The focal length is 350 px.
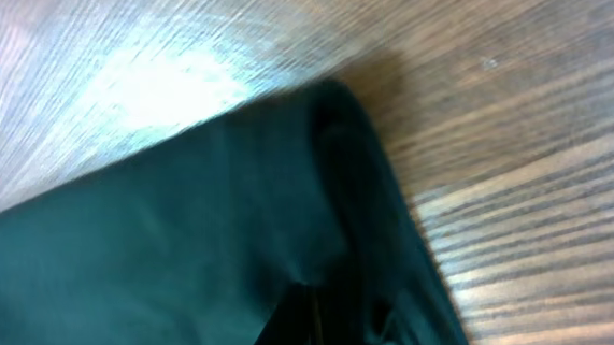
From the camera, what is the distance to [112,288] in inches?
7.17

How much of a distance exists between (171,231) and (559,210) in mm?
133

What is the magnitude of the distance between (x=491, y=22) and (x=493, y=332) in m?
0.092

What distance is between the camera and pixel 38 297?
0.224m

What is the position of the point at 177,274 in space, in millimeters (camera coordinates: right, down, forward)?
(-56, 45, 152)

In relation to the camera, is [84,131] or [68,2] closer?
[68,2]

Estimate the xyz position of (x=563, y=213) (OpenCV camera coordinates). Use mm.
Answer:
(64, 10, 86)

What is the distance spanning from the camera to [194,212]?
0.135 meters

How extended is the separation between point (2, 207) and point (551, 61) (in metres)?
0.271

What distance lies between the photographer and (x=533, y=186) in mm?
86

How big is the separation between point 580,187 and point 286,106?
77 mm

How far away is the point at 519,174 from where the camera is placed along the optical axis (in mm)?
86

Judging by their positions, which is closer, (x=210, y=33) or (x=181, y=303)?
(x=210, y=33)

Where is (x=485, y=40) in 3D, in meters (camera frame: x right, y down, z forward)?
(0.040, -0.029, 0.077)

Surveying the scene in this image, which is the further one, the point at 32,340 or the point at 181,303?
the point at 32,340

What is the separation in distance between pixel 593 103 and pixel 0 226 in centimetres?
28.9

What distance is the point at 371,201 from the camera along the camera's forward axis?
10.4cm

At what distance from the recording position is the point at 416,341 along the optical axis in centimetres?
11.5

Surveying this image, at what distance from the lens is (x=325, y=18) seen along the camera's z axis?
8.8 cm

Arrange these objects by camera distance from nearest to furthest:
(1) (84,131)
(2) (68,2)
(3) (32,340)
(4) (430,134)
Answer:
1. (4) (430,134)
2. (2) (68,2)
3. (1) (84,131)
4. (3) (32,340)

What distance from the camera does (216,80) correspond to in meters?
0.108

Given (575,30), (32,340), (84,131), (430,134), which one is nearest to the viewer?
(575,30)

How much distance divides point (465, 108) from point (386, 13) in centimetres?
3.0
